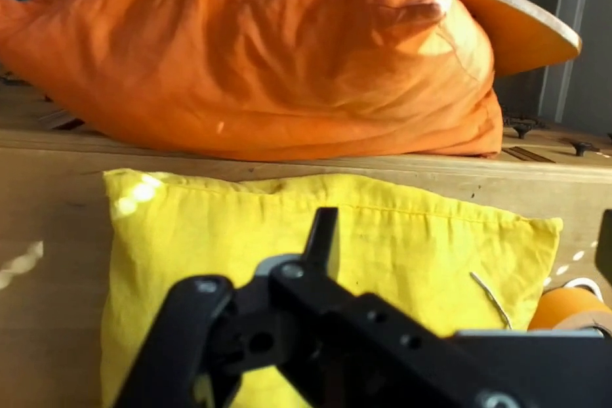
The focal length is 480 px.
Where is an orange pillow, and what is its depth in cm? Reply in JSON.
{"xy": [267, 67], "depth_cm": 34.2}
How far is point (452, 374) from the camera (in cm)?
7.4
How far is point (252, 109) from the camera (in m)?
0.37
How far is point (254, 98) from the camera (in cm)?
36.4
